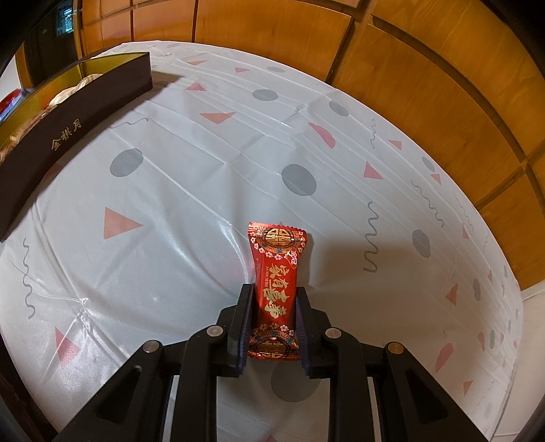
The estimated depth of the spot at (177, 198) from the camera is 13.3 cm.
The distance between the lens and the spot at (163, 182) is 13.5 cm.
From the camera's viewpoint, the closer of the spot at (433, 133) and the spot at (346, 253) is the spot at (346, 253).
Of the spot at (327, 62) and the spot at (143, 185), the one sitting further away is the spot at (327, 62).
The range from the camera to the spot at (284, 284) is 11.1 cm.
